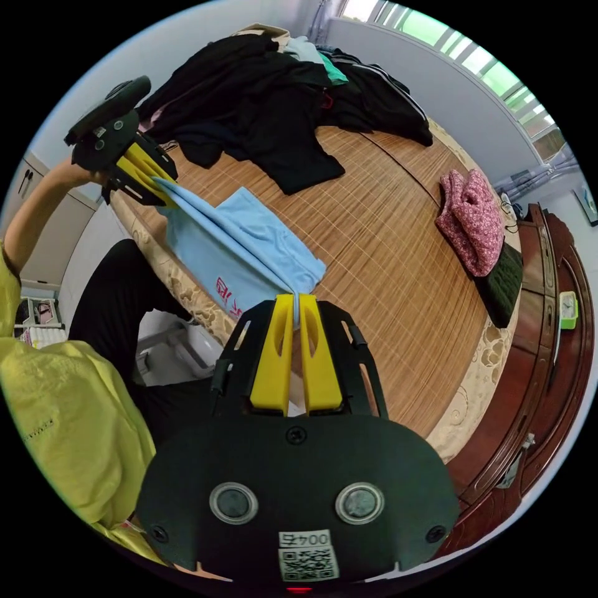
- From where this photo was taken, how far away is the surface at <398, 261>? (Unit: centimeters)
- approximately 52.6 centimeters
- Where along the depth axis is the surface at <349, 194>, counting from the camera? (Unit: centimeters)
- approximately 52.2 centimeters
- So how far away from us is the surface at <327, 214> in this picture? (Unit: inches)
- approximately 20.0 inches
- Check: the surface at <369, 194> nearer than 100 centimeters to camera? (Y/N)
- Y
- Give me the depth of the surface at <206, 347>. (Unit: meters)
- approximately 1.120 meters
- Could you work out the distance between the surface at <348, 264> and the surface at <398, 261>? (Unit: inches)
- approximately 7.6 inches
